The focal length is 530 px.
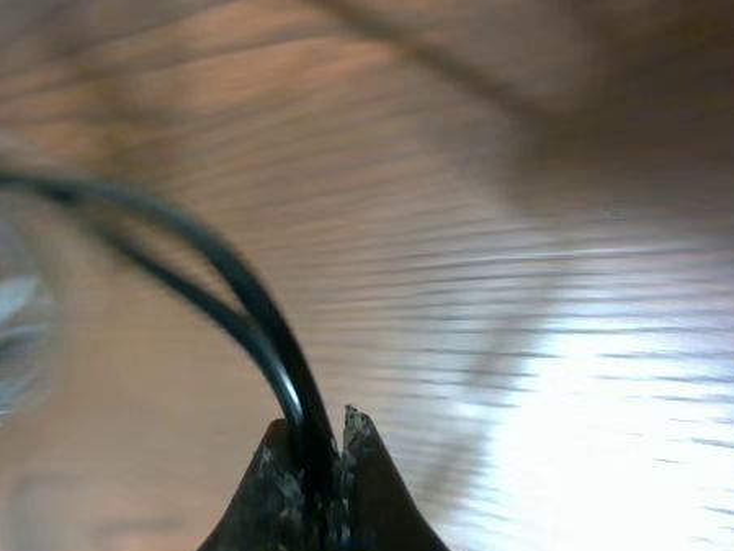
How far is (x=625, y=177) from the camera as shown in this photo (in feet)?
0.408

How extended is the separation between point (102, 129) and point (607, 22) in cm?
18.5

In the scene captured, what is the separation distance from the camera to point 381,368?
17.0cm

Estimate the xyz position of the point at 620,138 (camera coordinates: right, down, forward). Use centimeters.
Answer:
(5.5, -3.0, 12.3)

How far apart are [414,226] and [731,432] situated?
8.7 centimetres

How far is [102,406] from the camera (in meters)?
0.268

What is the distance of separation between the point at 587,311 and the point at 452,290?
0.034m

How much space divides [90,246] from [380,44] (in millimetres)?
168

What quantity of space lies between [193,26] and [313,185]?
7.0cm

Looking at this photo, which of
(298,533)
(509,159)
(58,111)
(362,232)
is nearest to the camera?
(298,533)

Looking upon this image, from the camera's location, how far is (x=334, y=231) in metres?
0.166

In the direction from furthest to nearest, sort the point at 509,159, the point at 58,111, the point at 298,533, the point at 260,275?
1. the point at 58,111
2. the point at 260,275
3. the point at 509,159
4. the point at 298,533

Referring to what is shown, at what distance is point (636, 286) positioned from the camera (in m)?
0.129

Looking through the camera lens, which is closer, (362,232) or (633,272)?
(633,272)

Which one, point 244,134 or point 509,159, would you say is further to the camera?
point 244,134

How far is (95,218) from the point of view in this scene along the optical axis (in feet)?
0.746

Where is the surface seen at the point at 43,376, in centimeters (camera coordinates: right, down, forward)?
(-19.1, 6.0, 29.3)

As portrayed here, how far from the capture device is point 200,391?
0.727 ft

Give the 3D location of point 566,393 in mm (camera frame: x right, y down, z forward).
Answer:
(51, 30, 143)

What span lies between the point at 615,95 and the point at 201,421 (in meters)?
0.193

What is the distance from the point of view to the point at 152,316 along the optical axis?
0.226 metres

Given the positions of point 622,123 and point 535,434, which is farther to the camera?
point 535,434

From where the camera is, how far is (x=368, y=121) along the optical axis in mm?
151
